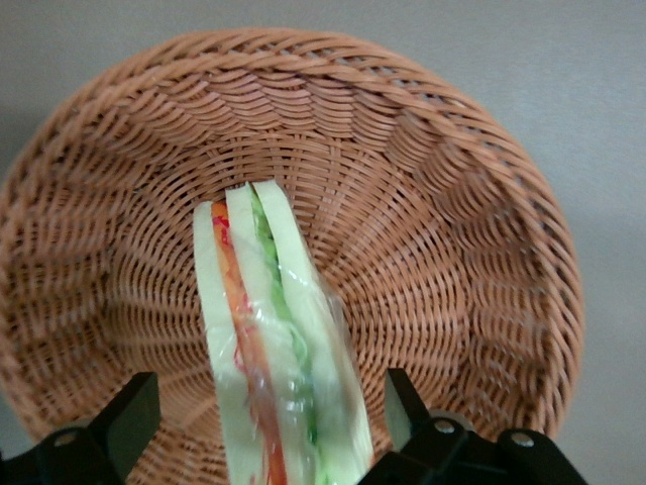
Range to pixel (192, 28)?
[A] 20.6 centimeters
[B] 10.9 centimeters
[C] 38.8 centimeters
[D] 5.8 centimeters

A

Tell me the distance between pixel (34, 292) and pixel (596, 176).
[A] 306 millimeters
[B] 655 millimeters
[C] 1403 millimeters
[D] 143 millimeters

A

